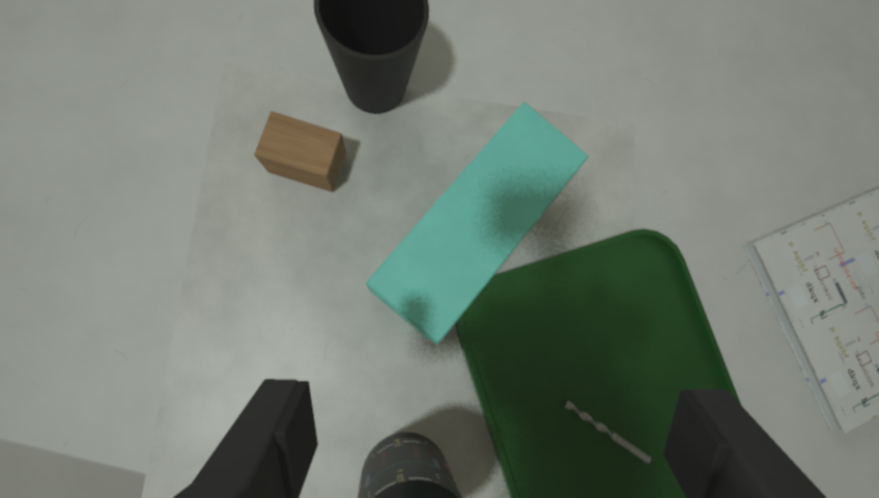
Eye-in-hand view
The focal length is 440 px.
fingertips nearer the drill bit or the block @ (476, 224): The block
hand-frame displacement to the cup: Left by 7.0 cm, up by 10.0 cm, forward by 26.5 cm
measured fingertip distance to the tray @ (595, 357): 24.3 cm
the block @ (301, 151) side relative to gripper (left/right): Left
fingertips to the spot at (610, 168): Right by 11.6 cm, up by 0.4 cm, forward by 27.1 cm
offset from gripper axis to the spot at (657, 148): Right by 16.0 cm, up by 1.7 cm
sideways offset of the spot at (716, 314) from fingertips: Right by 20.1 cm
